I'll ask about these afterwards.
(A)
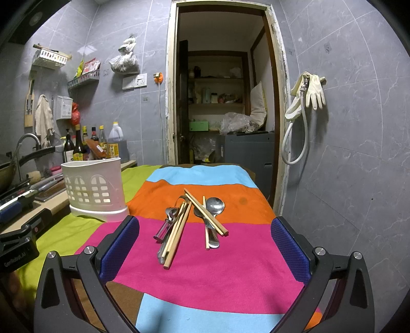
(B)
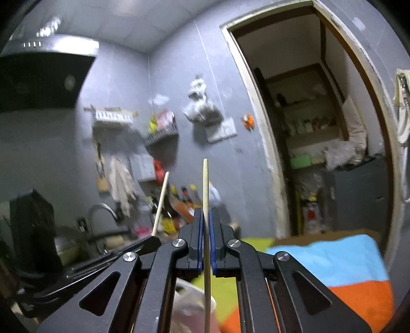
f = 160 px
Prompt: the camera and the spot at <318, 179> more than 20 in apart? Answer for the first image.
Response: Yes.

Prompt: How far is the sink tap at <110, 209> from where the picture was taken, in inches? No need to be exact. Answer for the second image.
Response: 23 in.

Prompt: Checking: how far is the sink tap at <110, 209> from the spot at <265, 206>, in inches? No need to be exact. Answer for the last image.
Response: 28 in.

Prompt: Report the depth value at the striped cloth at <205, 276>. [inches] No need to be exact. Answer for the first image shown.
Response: 6 in.

